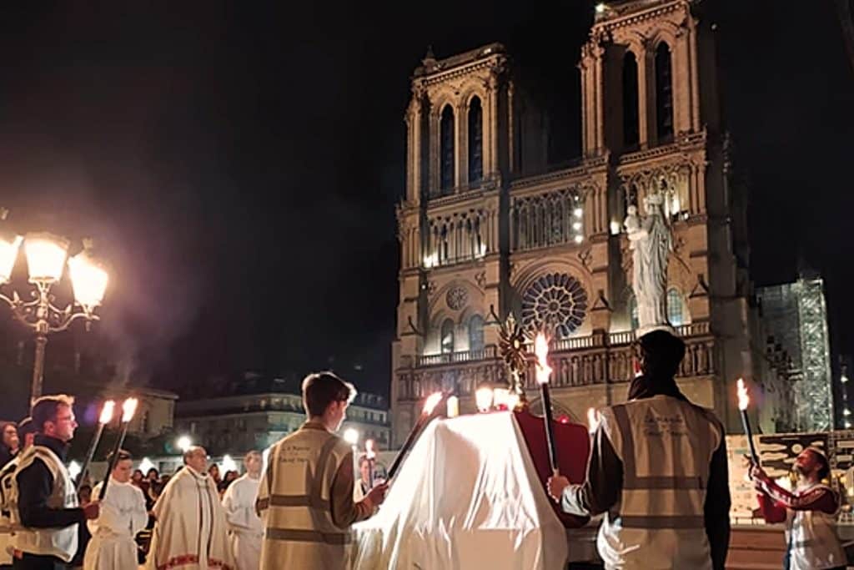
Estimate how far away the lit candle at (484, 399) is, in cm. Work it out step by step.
Endpoints: (484, 386), (484, 412)
Physical size ~ 20.6 cm
Apparent size = 412 - 386 = 26 px
Focal length ~ 900 px
Depth = focal length * physical size / apparent size = 900 * 20.6 / 26 = 713.1 cm
